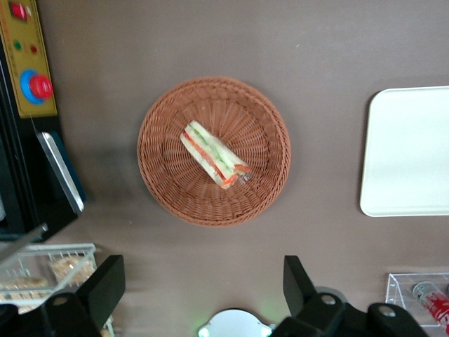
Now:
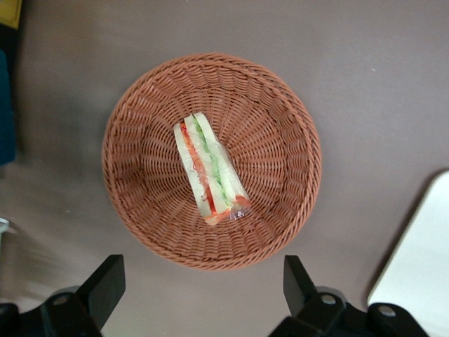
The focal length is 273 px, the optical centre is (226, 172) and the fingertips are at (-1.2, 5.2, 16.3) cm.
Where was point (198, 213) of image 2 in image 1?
[218, 188]
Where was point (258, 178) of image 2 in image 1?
[249, 149]
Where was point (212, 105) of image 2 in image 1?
[199, 113]
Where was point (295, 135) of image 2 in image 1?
[260, 111]
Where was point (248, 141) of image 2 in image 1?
[231, 127]
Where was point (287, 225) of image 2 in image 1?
[279, 173]
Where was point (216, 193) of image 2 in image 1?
[222, 167]
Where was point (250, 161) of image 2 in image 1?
[238, 140]
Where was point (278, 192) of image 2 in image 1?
[267, 153]
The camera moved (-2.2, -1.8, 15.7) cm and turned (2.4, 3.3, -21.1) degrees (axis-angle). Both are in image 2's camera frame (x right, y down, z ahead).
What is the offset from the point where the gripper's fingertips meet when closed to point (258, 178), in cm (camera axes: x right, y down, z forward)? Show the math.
In image 1: (249, 149)
Lens distortion: small
Corrected for the turn = (249, 149) rotated by (-2.4, -3.3, 21.1) degrees = (238, 167)
Parallax in x = 238 − 258 = -20 px
Pixels from centre = 238 − 226 = 12 px
Depth = (focal length × move right − pixels from centre × move ahead) ÷ parallax = (273 × (-2.2) − 12 × 15.7) ÷ (-20) = (-600.6 − 188.4) ÷ (-20) = -789 ÷ (-20) = 39.5 cm
Right of the camera = (x − centre x) × depth ÷ focal length = (258 − 226) × 39.5 ÷ 273 = 4.6 cm
Down from the camera = (y − centre y) × depth ÷ focal length = (178 − 172) × 39.5 ÷ 273 = 0.9 cm
Offset = (right, down, depth) − fingertips = (4.6, 0.9, 39.5) − (-1.2, 5.2, 16.3) = (5.8, -4.3, 23.2) cm
Would closing now pinch that exact spot? no
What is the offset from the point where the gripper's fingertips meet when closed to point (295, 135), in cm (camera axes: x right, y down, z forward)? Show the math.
In image 1: (260, 111)
Lens distortion: small
Corrected for the turn = (260, 111) rotated by (-2.4, -3.3, 21.1) degrees = (262, 136)
Parallax in x = 262 − 295 = -33 px
Pixels from centre = 262 − 226 = 36 px
Depth = (focal length × move right − pixels from centre × move ahead) ÷ parallax = (273 × (-2.2) − 36 × 15.7) ÷ (-33) = (-600.6 − 565.2) ÷ (-33) = -1165.8 ÷ (-33) = 35.3 cm
Right of the camera = (x − centre x) × depth ÷ focal length = (295 − 226) × 35.3 ÷ 273 = 8.9 cm
Down from the camera = (y − centre y) × depth ÷ focal length = (135 − 172) × 35.3 ÷ 273 = -4.8 cm
Offset = (right, down, depth) − fingertips = (8.9, -4.8, 35.3) − (-1.2, 5.2, 16.3) = (10.1, -10.0, 19.0) cm
Would closing now pinch that exact spot? no
